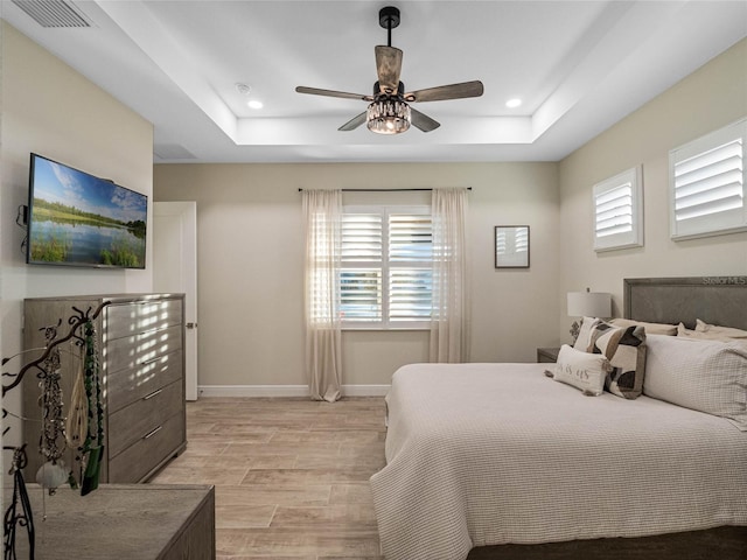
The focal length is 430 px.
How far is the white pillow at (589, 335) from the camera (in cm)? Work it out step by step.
Opposite edges: (591, 317), (582, 351)
Physical size ~ 24.6 cm
Apparent size = sqrt((591 - 582)**2 + (351 - 317)**2) = 35 px
Depth = focal length * physical size / apparent size = 430 * 24.6 / 35 = 302.2 cm
